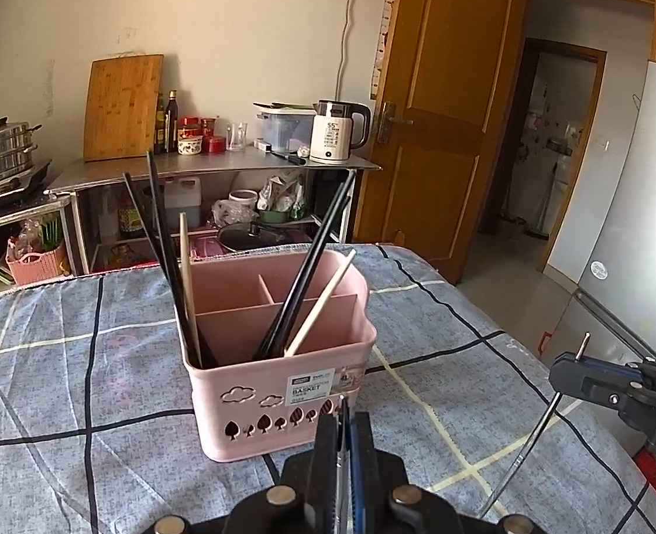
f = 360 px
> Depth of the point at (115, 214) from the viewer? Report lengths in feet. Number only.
4.2
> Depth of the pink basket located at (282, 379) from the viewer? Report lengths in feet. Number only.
0.8
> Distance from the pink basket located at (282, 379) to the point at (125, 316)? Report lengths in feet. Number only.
0.9
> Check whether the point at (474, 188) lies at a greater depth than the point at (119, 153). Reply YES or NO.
YES
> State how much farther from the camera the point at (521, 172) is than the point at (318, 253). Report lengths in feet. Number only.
9.6
